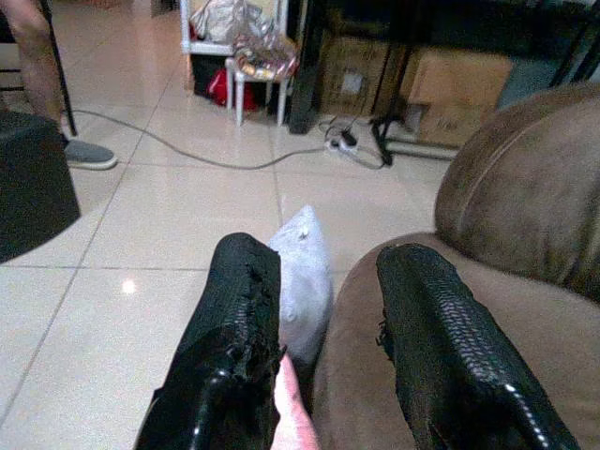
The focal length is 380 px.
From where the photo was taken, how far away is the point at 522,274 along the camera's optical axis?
61.7 centimetres

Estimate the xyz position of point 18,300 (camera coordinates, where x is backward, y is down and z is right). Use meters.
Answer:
(-0.918, 0.186, -0.682)

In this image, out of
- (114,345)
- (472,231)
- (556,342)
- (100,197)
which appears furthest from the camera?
(100,197)

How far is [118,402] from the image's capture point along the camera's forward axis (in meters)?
0.763

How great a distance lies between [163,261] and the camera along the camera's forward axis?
1060 mm

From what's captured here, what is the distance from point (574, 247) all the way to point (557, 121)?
0.628 ft

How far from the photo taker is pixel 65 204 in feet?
3.586

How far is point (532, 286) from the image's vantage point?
59.8 centimetres

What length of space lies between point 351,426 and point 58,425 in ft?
2.049

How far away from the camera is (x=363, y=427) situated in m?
0.397

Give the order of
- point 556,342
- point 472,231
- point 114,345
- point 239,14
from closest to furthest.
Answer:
1. point 556,342
2. point 472,231
3. point 114,345
4. point 239,14

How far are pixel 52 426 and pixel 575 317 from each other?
0.914 meters

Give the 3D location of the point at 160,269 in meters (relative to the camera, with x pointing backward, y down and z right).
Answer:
(-1.035, 0.127, -0.381)

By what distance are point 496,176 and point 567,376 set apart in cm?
27.7

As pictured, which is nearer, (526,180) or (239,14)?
(526,180)

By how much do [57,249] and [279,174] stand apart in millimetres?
777

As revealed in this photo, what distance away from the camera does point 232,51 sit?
5.458 feet

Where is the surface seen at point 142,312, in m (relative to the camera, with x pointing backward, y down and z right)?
(-0.926, 0.218, -0.384)

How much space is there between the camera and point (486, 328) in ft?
0.205

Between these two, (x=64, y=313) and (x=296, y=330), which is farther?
(x=64, y=313)

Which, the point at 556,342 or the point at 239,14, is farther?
the point at 239,14

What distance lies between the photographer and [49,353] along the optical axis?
2.710ft

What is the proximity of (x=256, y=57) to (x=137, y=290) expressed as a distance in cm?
109.1
